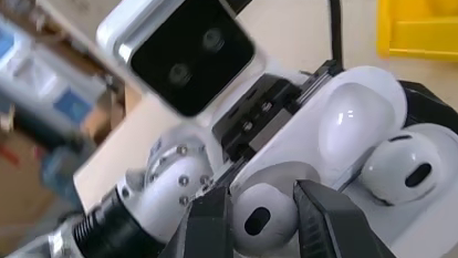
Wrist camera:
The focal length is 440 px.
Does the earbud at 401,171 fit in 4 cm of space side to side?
Yes

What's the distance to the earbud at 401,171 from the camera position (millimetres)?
Roughly 117 mm

